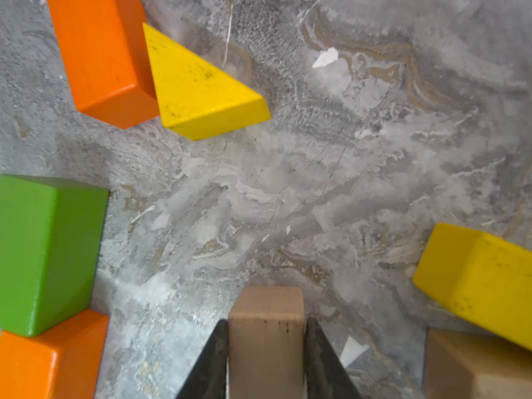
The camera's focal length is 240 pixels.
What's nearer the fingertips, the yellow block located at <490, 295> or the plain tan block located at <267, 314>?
the plain tan block
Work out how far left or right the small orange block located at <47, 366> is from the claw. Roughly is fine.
4 inches to the left
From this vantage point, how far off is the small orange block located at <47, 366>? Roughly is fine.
4 inches
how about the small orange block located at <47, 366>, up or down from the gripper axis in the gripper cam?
down
